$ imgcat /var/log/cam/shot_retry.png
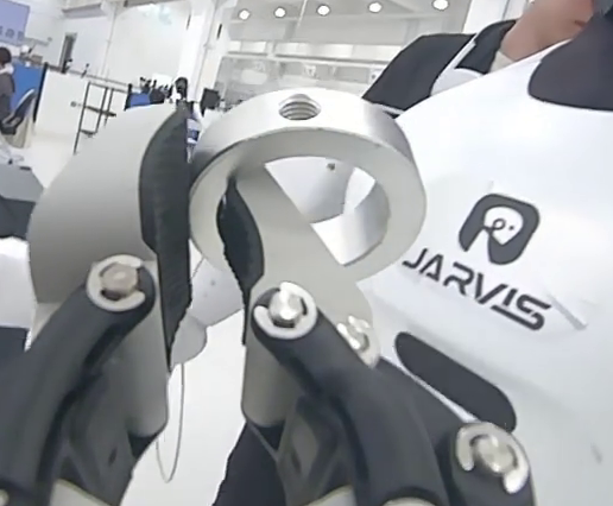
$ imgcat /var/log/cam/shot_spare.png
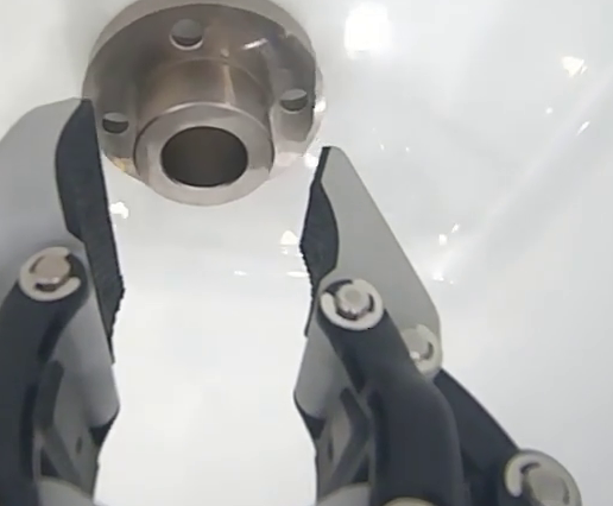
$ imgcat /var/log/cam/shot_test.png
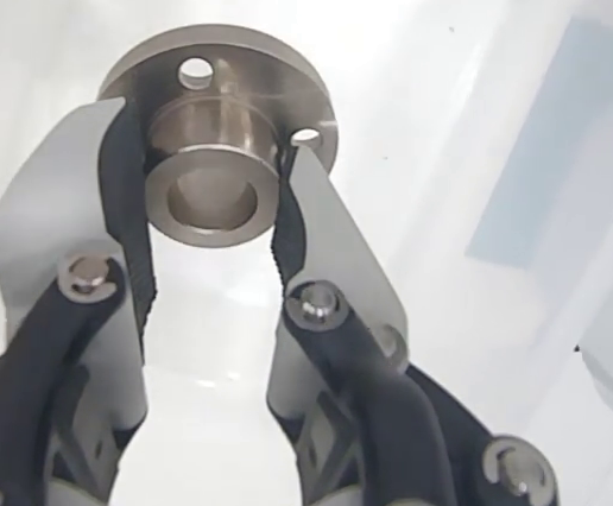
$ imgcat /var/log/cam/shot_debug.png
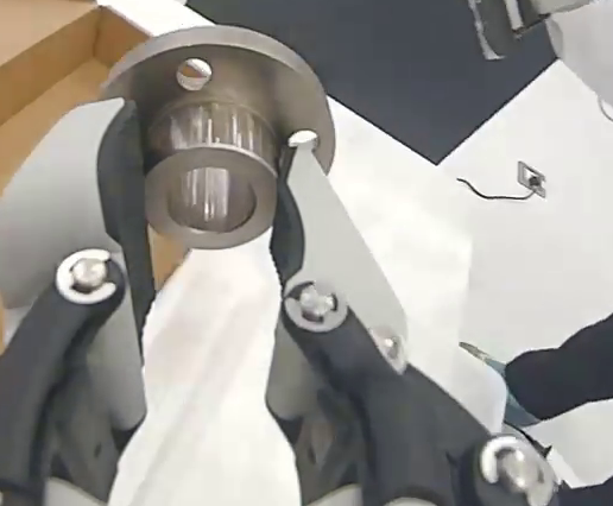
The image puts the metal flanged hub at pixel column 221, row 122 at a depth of 4.8 inches.
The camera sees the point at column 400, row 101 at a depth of 51.6 inches.
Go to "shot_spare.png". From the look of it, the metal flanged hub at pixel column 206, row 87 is 4.6 inches from the camera.
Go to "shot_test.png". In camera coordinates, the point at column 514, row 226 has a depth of 11.5 inches.
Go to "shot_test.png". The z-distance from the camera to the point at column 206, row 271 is 10.1 inches.
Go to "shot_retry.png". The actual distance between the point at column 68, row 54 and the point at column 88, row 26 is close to 18.5 inches.
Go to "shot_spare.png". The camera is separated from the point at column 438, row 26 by 5.0 inches.
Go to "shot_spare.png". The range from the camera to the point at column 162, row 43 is 4.5 inches.
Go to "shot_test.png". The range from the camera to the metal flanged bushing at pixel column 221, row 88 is 4.6 inches.
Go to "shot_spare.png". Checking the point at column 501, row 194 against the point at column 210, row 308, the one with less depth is the point at column 501, row 194.
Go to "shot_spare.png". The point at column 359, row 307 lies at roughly 3.7 inches from the camera.
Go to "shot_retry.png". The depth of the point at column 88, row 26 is 259.1 inches.
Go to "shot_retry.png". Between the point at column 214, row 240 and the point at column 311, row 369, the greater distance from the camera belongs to the point at column 214, row 240.
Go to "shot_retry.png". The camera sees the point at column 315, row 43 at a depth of 289.6 inches.
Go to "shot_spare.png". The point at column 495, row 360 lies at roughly 10.1 inches from the camera.
